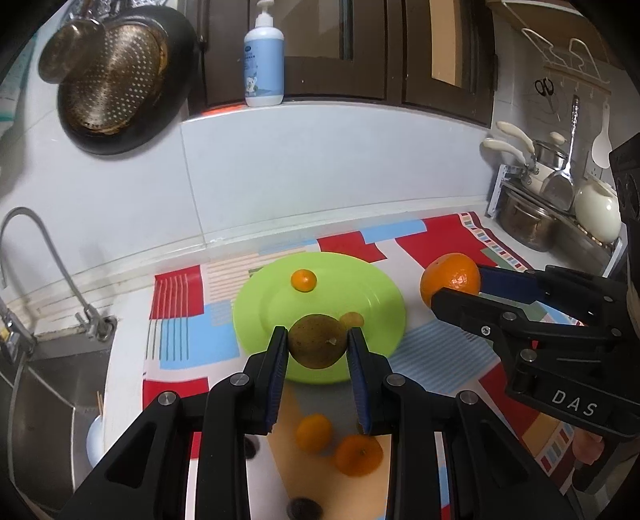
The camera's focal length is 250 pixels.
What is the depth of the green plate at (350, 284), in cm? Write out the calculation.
Physical span ≈ 21.9 cm
Opposite edges: (235, 302), (404, 304)
Apparent span = sqrt((404 - 235)^2 + (304 - 302)^2) = 169 px
Depth = focal length * physical span / apparent span = 250 * 21.9 / 169 = 32.4 cm
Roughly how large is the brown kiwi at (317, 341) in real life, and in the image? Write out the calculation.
Physical span ≈ 2.7 cm
Opposite edges: (288, 341), (346, 341)
Apparent span = 346 - 288 = 58 px
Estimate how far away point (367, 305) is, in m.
0.32
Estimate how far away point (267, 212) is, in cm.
38.6
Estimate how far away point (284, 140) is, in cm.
32.3
